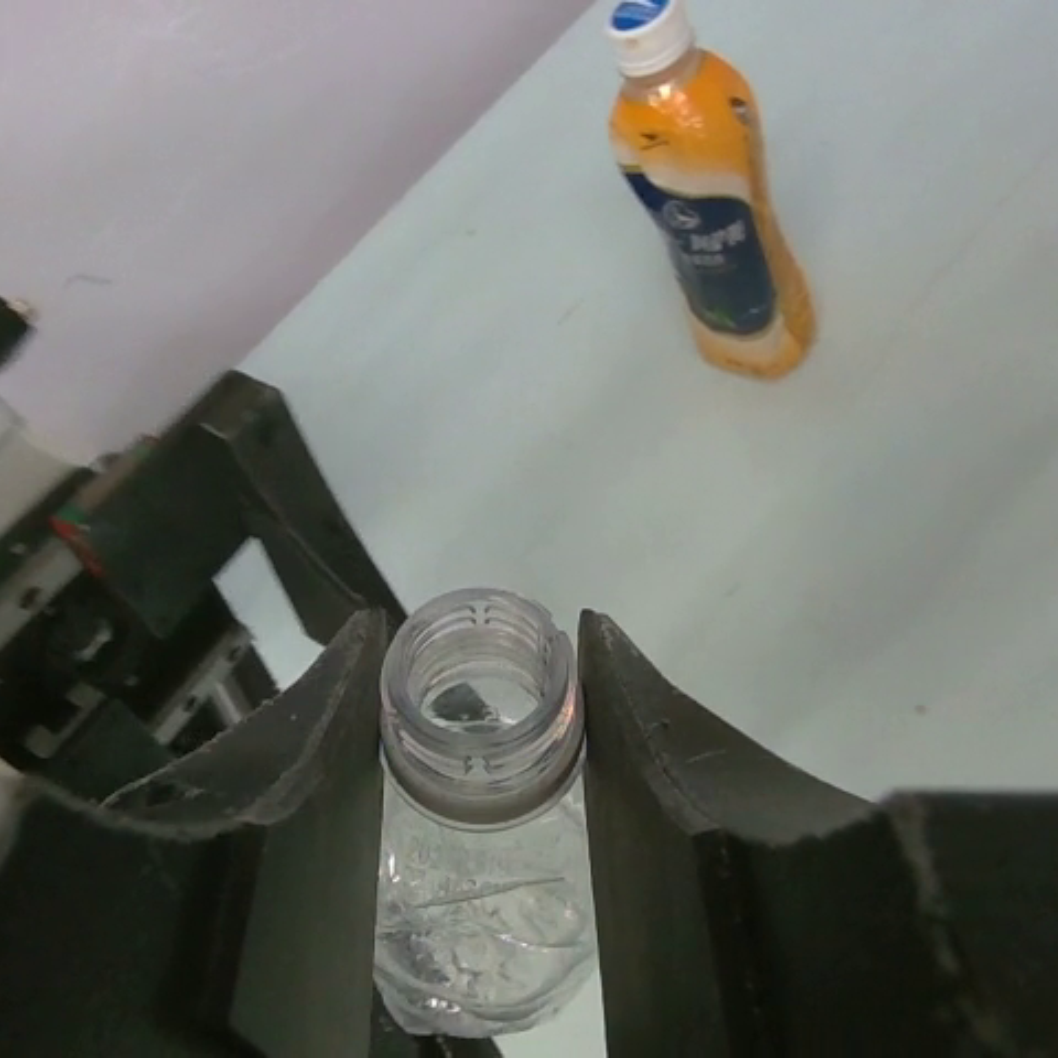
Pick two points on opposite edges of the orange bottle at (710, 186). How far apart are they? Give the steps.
Actual span ≈ 5.3 cm
Opposite edges: (645, 205), (764, 171)
Span in the image = sqrt((764 - 645)^2 + (205 - 171)^2) = 124 px
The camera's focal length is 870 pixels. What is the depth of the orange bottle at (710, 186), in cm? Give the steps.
Depth = focal length * actual span / span in the image = 870 * 5.3 / 124 = 37.2 cm
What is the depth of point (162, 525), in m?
0.220
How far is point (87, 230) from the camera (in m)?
0.673
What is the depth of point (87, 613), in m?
0.225
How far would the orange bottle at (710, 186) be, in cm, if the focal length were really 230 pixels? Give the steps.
Depth = focal length * actual span / span in the image = 230 * 5.3 / 124 = 9.8 cm
